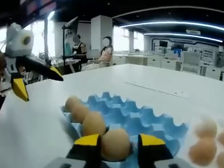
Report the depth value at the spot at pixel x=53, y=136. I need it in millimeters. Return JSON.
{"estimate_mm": 162}
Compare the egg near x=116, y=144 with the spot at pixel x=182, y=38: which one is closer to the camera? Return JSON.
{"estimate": "egg near x=116, y=144"}
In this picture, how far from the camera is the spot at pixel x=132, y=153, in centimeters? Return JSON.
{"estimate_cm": 10.3}
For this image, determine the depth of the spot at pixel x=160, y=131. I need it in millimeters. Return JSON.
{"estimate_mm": 131}
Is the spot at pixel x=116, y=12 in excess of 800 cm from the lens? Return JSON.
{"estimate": false}
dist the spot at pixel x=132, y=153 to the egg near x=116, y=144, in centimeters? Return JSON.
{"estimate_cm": 2.5}
